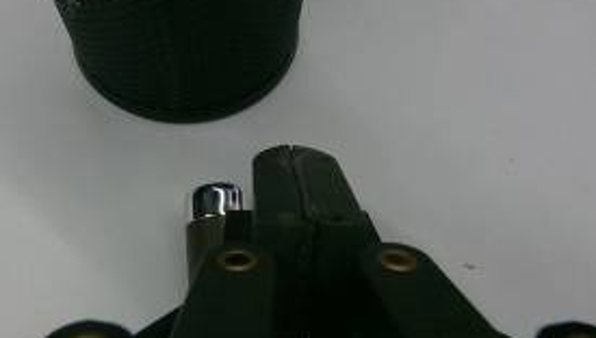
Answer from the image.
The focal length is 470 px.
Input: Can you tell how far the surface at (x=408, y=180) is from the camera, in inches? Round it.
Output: The depth is 6 inches.
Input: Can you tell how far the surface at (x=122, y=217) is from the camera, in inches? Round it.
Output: The depth is 6 inches.
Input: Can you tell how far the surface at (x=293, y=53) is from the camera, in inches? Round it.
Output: The depth is 7 inches.
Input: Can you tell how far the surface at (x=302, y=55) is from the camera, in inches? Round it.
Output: The depth is 7 inches.
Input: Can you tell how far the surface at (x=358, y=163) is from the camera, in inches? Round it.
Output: The depth is 6 inches.
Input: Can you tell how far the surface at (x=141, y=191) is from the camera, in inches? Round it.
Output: The depth is 6 inches.
